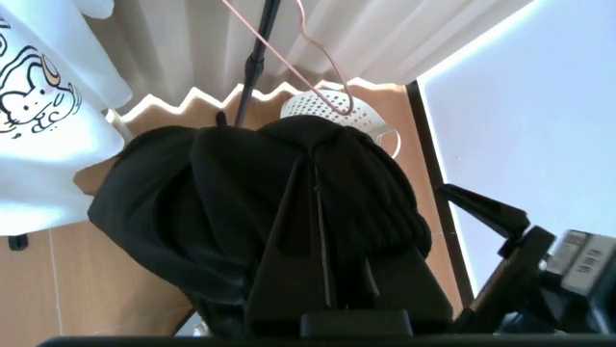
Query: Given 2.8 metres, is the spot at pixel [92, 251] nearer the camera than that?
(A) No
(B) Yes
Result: B
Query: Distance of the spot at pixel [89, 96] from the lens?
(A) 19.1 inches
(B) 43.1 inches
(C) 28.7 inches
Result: C
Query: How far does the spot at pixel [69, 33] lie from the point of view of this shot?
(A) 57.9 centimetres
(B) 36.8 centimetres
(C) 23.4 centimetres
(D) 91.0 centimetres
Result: A
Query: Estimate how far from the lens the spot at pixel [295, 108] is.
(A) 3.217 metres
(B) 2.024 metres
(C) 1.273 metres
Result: C
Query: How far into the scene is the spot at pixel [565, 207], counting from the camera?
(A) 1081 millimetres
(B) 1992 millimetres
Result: A
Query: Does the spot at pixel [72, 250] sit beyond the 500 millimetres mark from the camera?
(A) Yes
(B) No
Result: A
